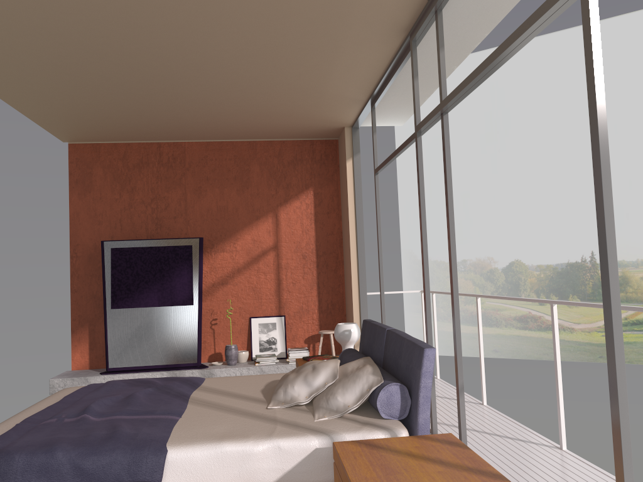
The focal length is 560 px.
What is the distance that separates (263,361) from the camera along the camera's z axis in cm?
670

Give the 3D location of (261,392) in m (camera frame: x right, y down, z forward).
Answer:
(-0.40, 1.00, 3.68)

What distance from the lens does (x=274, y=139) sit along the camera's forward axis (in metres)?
7.41

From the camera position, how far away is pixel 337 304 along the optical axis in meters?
7.37

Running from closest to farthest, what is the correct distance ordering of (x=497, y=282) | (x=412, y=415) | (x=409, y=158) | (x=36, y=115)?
(x=412, y=415) → (x=36, y=115) → (x=497, y=282) → (x=409, y=158)

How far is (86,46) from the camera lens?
4.29 m

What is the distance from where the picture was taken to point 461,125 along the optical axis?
23605 millimetres

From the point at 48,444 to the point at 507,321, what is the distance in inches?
856

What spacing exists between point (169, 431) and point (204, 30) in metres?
2.82

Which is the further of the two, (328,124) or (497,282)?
(497,282)

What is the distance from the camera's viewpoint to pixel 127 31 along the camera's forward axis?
13.3 ft

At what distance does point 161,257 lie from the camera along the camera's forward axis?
6759 millimetres

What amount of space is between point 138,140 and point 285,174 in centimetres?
194

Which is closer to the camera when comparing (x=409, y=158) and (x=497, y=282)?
(x=497, y=282)

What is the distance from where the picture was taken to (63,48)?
430cm

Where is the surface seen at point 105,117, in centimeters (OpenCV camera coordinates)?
(-238, -136, 614)

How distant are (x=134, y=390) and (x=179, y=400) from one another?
48 cm

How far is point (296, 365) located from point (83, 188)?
3.93 m

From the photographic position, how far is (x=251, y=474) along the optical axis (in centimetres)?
258

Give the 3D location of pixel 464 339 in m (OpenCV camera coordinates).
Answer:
(5.97, 4.11, 23.29)

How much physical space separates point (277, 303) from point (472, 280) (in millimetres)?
17323

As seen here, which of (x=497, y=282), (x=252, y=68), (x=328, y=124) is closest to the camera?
(x=252, y=68)

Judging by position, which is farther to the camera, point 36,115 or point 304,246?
point 304,246
